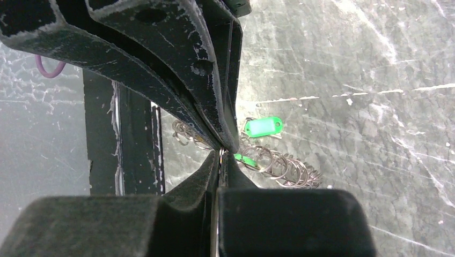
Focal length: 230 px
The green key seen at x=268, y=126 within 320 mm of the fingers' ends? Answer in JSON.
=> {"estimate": true}
